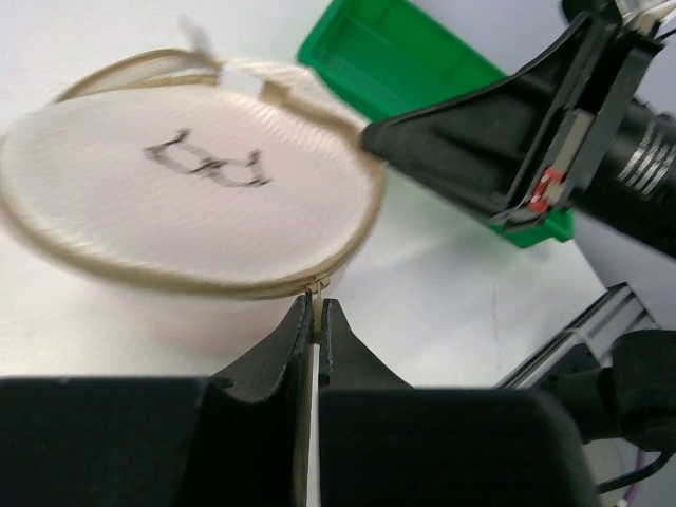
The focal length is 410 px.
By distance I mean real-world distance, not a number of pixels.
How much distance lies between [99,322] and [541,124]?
286mm

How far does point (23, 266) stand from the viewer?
26.4 centimetres

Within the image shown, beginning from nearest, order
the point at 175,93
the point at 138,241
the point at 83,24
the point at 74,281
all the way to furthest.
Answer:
1. the point at 138,241
2. the point at 175,93
3. the point at 74,281
4. the point at 83,24

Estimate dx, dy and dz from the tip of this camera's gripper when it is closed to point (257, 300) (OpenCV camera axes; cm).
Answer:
(-2.5, 0.0, 1.2)

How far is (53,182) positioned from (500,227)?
45.8cm

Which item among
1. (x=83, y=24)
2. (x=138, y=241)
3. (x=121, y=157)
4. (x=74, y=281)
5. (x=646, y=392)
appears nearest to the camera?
(x=138, y=241)

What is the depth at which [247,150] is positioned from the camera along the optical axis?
0.690 ft

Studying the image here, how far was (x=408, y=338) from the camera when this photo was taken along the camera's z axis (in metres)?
0.383

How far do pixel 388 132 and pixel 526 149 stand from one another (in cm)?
6.7

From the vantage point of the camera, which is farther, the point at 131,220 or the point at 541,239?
the point at 541,239

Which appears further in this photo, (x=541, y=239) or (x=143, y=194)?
(x=541, y=239)

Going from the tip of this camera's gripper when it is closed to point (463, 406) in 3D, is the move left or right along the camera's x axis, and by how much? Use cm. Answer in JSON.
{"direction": "right", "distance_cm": 1.6}

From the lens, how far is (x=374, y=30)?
0.576 metres

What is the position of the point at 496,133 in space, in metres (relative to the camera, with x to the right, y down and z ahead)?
(0.079, -0.061, 0.203)

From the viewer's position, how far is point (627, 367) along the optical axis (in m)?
0.339

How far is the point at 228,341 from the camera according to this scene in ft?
0.996

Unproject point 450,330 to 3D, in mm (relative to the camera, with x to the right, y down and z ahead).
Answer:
(114, 73, 412)

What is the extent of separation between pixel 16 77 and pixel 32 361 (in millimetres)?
224

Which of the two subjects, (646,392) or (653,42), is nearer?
(653,42)

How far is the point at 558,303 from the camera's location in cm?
51.4

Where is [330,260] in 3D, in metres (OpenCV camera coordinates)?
(-0.003, 0.002, 0.168)

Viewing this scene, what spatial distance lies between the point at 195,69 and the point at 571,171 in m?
0.200

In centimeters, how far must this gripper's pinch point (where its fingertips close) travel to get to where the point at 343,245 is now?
3.5

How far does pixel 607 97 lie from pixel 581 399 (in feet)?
0.998

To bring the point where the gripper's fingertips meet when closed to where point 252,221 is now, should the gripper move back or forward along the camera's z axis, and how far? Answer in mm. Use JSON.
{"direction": "forward", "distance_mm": 32}

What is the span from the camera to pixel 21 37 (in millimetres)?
334

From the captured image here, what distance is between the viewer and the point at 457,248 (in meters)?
0.469
